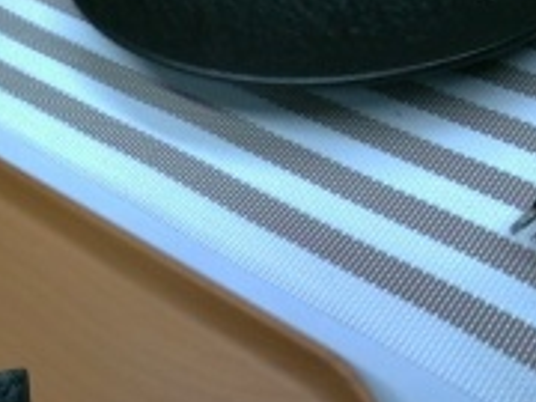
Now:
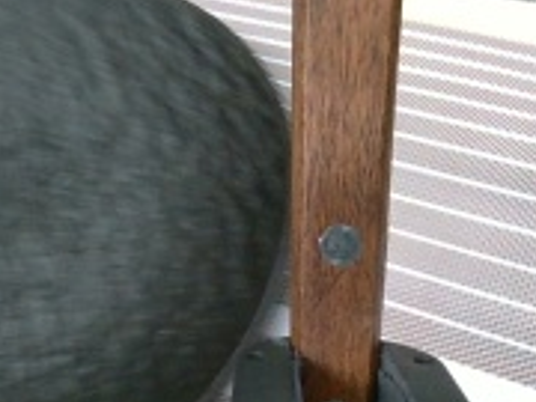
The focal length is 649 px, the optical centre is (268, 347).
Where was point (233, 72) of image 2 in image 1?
out of view
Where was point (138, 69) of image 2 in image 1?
out of view
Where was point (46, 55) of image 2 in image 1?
out of view
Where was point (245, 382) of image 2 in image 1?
on the gripper
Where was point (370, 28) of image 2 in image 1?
out of view
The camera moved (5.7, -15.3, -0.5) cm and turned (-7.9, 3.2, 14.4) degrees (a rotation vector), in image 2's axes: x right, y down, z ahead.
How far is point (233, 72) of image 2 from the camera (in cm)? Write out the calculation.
In image 1: out of view, so can't triangulate
Depth ≈ 22.4 cm
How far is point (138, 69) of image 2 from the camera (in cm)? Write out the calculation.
In image 1: out of view, so can't triangulate
Depth ≈ 23.9 cm
